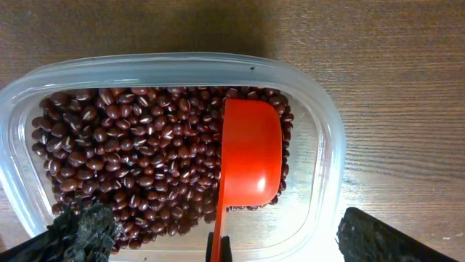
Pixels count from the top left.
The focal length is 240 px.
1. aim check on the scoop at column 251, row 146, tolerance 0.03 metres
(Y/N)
Y
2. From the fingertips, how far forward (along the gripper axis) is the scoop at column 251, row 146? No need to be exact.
~3 centimetres
